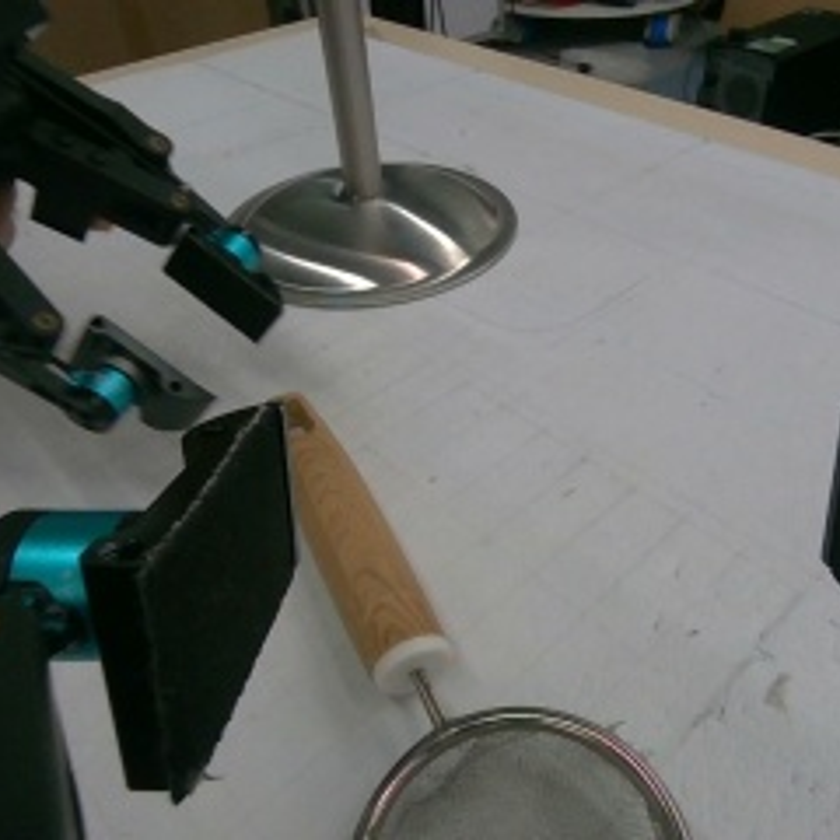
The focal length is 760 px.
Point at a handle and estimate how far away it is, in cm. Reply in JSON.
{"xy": [393, 624], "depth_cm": 18.5}
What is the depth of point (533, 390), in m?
0.28
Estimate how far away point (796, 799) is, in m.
0.17
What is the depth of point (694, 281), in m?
0.34
